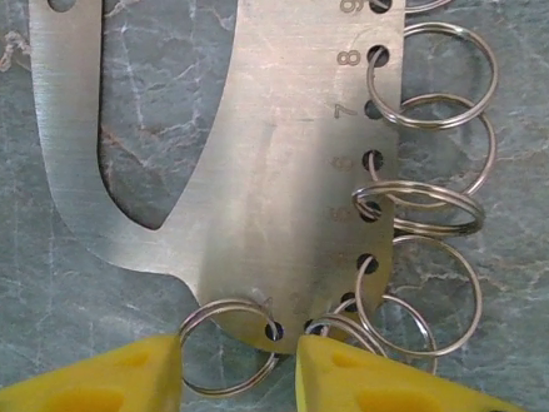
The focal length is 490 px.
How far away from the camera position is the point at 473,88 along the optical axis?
0.310ft

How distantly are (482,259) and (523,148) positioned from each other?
23 mm

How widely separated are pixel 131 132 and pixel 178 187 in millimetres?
16

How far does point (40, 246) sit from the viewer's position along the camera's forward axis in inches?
4.51

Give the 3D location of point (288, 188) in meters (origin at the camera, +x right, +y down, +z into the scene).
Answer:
(0.003, -0.004, 0.102)

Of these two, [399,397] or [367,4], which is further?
[367,4]

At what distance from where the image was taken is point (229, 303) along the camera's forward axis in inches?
4.25

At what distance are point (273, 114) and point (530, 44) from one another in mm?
50

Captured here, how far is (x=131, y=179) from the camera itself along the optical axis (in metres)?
0.108

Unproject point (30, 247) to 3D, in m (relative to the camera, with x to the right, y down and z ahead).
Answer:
(-0.059, 0.010, 0.115)

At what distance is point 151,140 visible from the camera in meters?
0.106

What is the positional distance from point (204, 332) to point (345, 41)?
6.9 cm

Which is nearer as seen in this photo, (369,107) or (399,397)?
(399,397)

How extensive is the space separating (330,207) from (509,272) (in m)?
0.036

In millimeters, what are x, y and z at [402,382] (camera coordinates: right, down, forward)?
(19, 26, 75)

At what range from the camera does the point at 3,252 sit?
0.383 ft

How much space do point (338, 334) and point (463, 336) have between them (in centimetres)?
2.4

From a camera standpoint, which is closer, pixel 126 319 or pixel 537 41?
pixel 537 41

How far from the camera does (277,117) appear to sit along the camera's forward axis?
100 mm

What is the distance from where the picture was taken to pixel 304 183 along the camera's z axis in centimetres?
10.1

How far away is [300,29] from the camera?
0.097 m
